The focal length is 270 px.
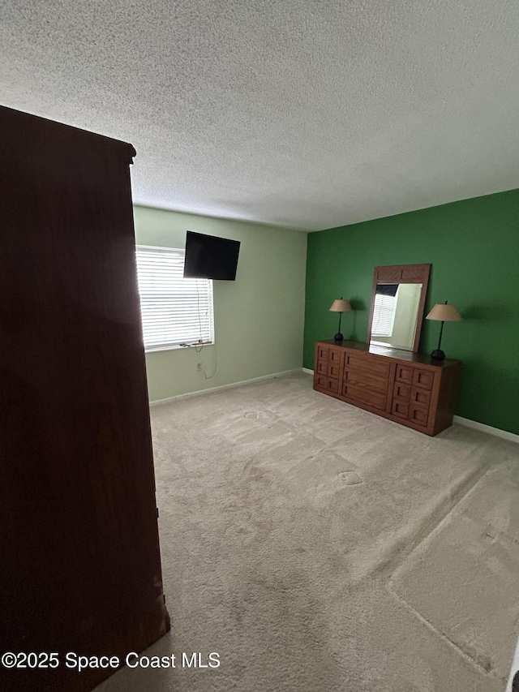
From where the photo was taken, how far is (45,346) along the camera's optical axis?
2.49ft

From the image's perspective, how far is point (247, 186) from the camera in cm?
250

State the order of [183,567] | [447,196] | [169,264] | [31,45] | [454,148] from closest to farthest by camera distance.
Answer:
[31,45]
[183,567]
[454,148]
[447,196]
[169,264]

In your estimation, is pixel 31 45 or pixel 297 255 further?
pixel 297 255

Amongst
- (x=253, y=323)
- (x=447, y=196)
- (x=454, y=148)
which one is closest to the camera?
(x=454, y=148)

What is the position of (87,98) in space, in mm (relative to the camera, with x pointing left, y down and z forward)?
(872, -1258, 1349)

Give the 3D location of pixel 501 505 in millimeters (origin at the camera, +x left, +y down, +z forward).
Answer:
(-1695, 1118, 1856)

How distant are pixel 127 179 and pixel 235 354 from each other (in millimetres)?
3389

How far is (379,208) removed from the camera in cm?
311

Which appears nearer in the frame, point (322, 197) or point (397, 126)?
point (397, 126)

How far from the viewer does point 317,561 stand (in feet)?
4.81

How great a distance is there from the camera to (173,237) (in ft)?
11.0

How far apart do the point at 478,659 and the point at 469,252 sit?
3.17m

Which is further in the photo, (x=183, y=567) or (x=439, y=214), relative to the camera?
(x=439, y=214)

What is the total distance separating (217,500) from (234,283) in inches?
113

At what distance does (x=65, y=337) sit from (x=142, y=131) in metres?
1.56

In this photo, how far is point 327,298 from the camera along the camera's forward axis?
438cm

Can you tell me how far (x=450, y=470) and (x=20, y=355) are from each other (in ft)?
9.48

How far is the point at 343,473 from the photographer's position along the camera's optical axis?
219cm

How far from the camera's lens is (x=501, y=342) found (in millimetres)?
2707

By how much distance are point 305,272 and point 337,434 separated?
2.91m

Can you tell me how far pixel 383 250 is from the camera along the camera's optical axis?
11.7ft

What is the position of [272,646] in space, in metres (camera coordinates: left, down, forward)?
(-0.05, 1.27, 1.12)
